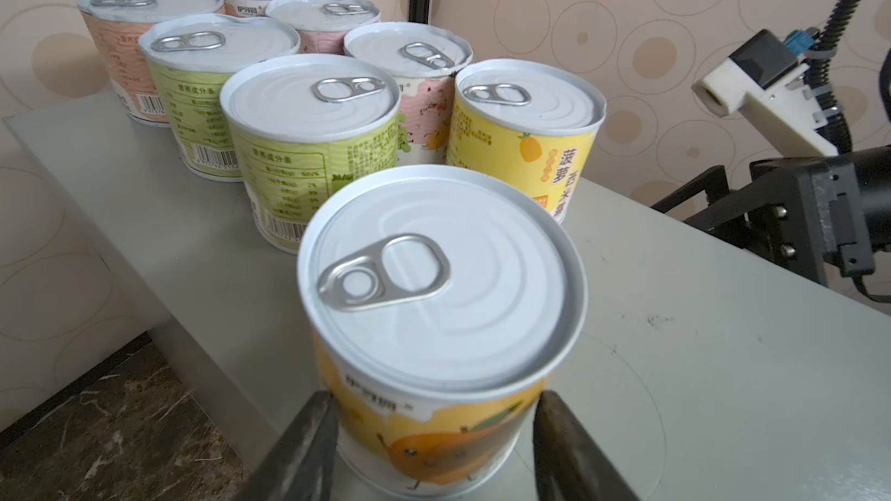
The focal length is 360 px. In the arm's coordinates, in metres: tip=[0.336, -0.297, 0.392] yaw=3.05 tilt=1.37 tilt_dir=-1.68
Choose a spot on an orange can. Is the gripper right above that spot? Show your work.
Orange can: pixel (441, 306)
Where the gripper would land: (430, 413)
Gap right in the image ~ 0.000 m
Gap up in the image ~ 0.009 m
Image right, in the arm's axes = (cos(yaw), sin(yaw)) = (cos(3.05), sin(3.05)) = (-0.996, 0.091)
Image up, in the arm's axes = (-sin(yaw), cos(yaw)) = (-0.091, -0.996)
Move = gap right * image right + gap up * image up = 0.000 * (-0.996, 0.091) + 0.009 * (-0.091, -0.996) = (-0.001, -0.009) m
Target = tip + move = (0.336, -0.297) + (-0.001, -0.009) = (0.335, -0.306) m
Distance to move = sqrt((-0.001)**2 + (-0.009)**2) = 0.009 m
Lined up (within 0.02 m)? 0.009 < 0.02, so yes
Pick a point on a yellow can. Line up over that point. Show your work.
Yellow can: pixel (532, 125)
Where the gripper would land: (430, 413)
Gap right in the image ~ 0.044 m
Gap up in the image ~ 0.103 m
Image right, in the arm's axes = (cos(yaw), sin(yaw)) = (cos(3.05), sin(3.05)) = (-0.996, 0.091)
Image up, in the arm's axes = (-sin(yaw), cos(yaw)) = (-0.091, -0.996)
Move = gap right * image right + gap up * image up = 0.044 * (-0.996, 0.091) + 0.103 * (-0.091, -0.996) = (-0.053, -0.099) m
Target = tip + move = (0.336, -0.297) + (-0.053, -0.099) = (0.283, -0.396) m
Distance to move = sqrt((-0.053)**2 + (-0.099)**2) = 0.112 m
Lined up before moving (within 0.02 m)? 0.112 >= 0.02, so no
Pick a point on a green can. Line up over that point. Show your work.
Green can: pixel (306, 125)
Where the gripper would land: (430, 413)
Gap right in the image ~ -0.050 m
Gap up in the image ~ 0.089 m
Image right, in the arm's axes = (cos(yaw), sin(yaw)) = (cos(3.05), sin(3.05)) = (-0.996, 0.091)
Image up, in the arm's axes = (-sin(yaw), cos(yaw)) = (-0.091, -0.996)
Move = gap right * image right + gap up * image up = -0.050 * (-0.996, 0.091) + 0.089 * (-0.091, -0.996) = (0.042, -0.093) m
Target = tip + move = (0.336, -0.297) + (0.042, -0.093) = (0.378, -0.390) m
Distance to move = sqrt(0.042**2 + (-0.093)**2) = 0.102 m
Lined up before moving (within 0.02 m)? 0.102 >= 0.02, so no
